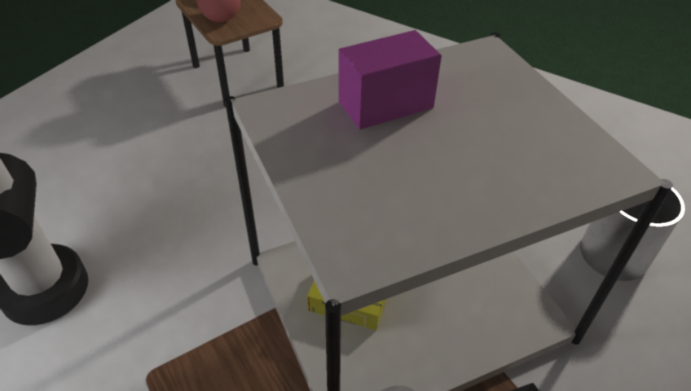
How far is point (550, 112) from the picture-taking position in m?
0.565

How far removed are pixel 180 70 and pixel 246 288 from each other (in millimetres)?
504

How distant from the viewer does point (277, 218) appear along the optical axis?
0.815m

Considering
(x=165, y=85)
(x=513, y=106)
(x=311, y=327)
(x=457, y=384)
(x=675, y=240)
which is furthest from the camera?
(x=165, y=85)

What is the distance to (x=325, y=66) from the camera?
107.3 centimetres

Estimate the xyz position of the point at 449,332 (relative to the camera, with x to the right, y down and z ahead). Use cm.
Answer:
(12.0, 15.8, 67.3)

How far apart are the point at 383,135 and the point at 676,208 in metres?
0.407

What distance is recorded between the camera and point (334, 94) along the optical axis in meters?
0.579

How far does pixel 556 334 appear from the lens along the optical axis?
26.52 inches

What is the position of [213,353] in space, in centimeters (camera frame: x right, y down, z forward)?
(-15.1, 18.2, 67.0)

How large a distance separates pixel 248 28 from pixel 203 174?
0.789 ft

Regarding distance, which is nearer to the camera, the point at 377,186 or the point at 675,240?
the point at 377,186

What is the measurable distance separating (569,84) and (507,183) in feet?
2.086

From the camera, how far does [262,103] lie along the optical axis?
569 millimetres

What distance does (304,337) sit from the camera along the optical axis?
667mm

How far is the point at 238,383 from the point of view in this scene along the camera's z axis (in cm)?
64.6

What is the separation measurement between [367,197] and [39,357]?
449mm

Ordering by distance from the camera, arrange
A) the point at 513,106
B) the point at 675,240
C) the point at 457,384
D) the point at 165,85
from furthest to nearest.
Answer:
the point at 165,85
the point at 675,240
the point at 457,384
the point at 513,106

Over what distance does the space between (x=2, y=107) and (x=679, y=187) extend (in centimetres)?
108.6

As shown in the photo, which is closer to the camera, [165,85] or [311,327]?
[311,327]

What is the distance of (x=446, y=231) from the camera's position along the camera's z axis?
18.05 inches

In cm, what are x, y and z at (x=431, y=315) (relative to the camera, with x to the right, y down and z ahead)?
(10.1, 14.2, 68.9)
